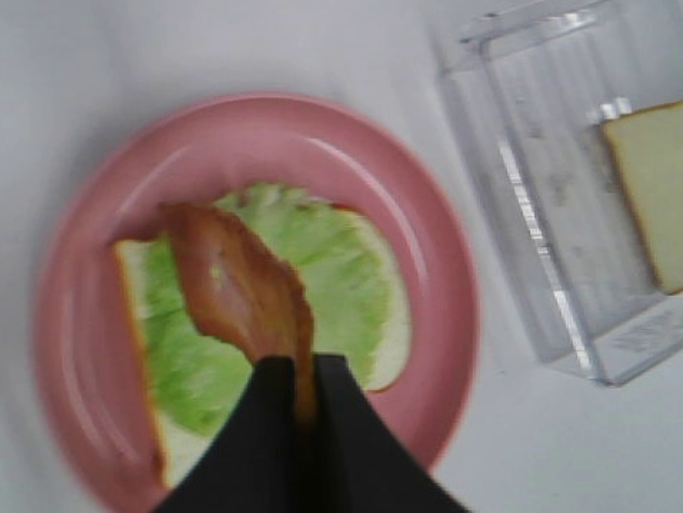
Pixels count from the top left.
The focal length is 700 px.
Prompt: Report the depth difference of the spot at pixel (553, 319) with respect to the spot at pixel (97, 383). No need to be exact. Answer in a sentence.
Response: It's 11 centimetres deeper.

Prompt: Is the spot at pixel (642, 490) nearer to the point the photo was taken from than the spot at pixel (233, 56)?
Response: Nope.

Prompt: Need to know if the spot at pixel (560, 43) is further from the camera than the spot at pixel (210, 49).
Response: Yep.

